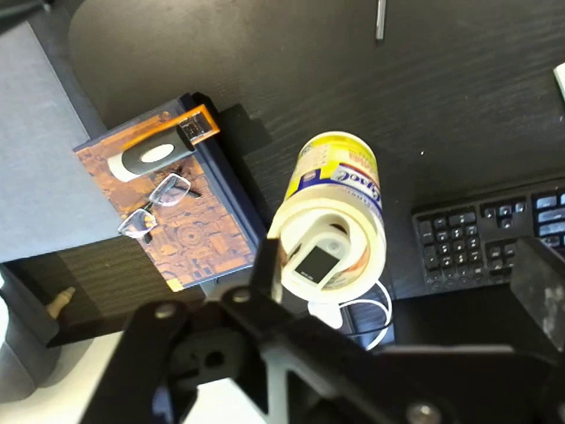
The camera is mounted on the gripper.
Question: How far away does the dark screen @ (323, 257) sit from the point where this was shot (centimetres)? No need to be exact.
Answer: 36

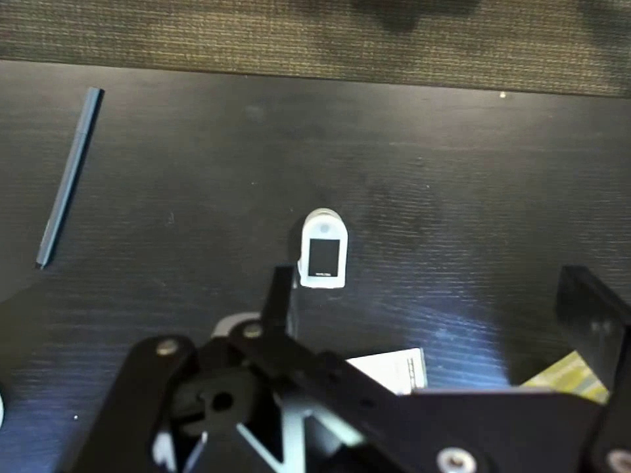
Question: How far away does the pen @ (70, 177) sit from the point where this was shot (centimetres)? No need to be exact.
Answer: 40

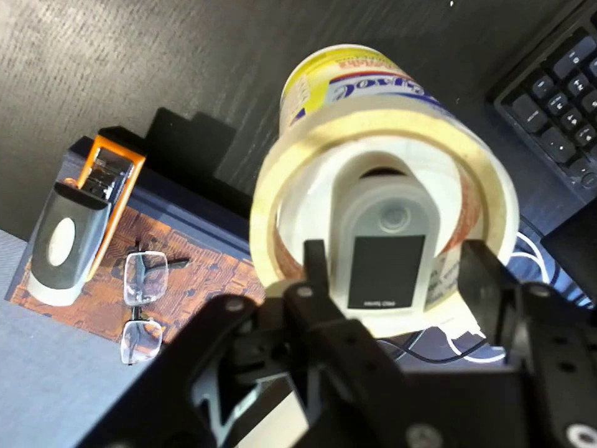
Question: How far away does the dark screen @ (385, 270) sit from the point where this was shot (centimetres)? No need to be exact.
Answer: 17

